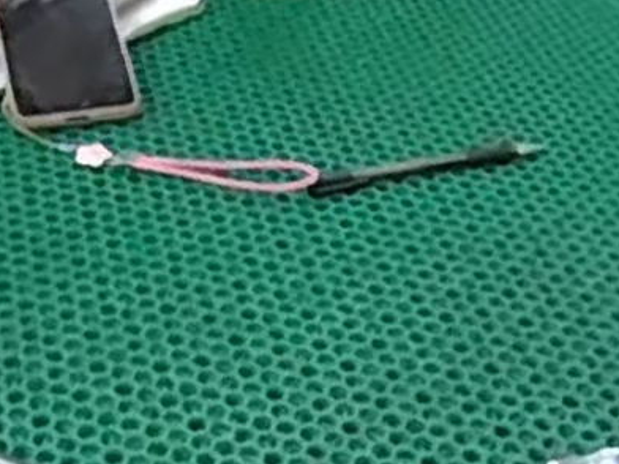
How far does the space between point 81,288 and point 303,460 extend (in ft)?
0.545

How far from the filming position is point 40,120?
0.755 meters

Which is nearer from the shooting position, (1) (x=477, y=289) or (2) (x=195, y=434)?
(2) (x=195, y=434)

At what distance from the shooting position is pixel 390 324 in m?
0.633

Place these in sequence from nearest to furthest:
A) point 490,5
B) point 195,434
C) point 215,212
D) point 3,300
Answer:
point 195,434 < point 3,300 < point 215,212 < point 490,5

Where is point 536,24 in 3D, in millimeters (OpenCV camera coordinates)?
(168, -153, 899)

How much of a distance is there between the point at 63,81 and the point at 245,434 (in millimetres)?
299

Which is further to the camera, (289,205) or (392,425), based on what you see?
(289,205)

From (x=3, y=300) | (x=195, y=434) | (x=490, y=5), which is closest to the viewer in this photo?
(x=195, y=434)

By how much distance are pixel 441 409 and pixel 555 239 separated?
156 millimetres

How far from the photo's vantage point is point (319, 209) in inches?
27.85

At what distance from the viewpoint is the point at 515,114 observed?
2.612 feet

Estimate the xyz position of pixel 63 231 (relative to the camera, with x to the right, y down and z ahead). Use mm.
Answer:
(-138, 0, 684)

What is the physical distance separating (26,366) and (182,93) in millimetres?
251

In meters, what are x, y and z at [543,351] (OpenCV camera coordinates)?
(0.122, 0.062, 0.621)

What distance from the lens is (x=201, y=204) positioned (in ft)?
2.317

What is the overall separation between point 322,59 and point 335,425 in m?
0.333

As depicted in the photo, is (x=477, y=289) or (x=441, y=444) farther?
(x=477, y=289)

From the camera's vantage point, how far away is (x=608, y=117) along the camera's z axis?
31.42 inches

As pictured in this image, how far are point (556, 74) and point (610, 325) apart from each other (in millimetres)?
248

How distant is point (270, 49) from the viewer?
844 millimetres

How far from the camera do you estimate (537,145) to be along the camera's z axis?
764 millimetres

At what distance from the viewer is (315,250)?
2.233ft
